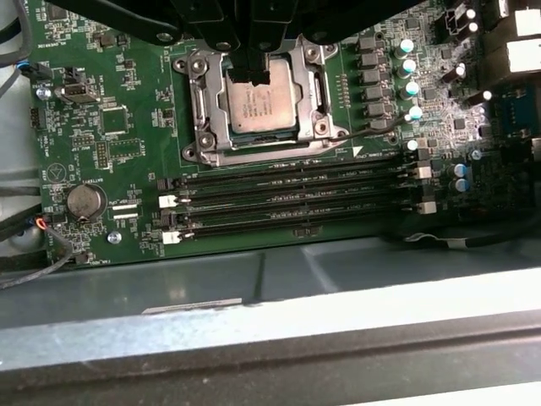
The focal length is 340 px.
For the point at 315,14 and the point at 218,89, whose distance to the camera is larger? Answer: point at 218,89
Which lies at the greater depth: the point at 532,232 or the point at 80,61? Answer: point at 80,61
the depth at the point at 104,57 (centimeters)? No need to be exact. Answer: 21
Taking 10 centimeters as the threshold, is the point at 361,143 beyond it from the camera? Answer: yes
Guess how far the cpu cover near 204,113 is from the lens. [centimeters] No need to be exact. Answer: 20
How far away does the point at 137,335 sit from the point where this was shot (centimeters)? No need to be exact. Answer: 6
